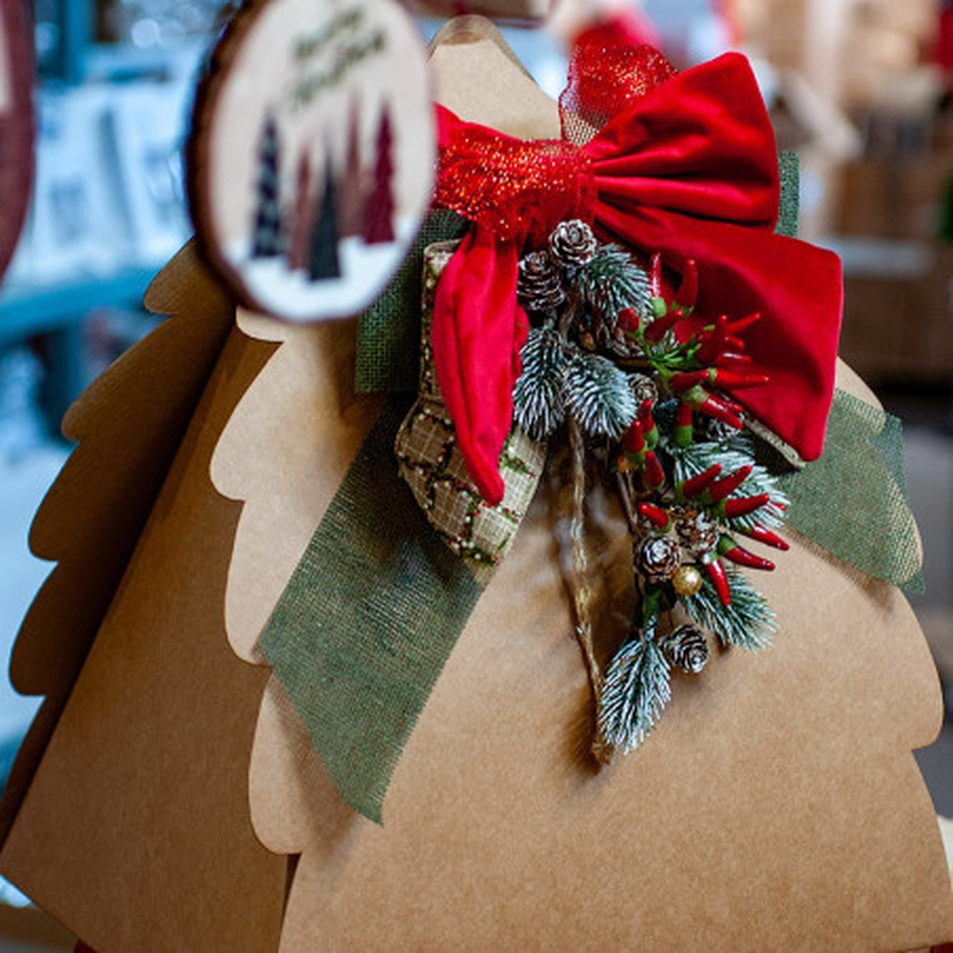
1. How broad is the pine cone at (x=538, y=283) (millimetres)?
19
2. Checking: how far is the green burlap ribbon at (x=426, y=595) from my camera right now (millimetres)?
938
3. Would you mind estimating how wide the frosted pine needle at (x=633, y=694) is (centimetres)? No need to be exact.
3
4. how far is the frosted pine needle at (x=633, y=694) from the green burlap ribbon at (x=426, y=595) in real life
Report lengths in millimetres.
106
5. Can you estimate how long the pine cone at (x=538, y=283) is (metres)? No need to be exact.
0.03
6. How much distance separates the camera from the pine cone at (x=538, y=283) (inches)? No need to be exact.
37
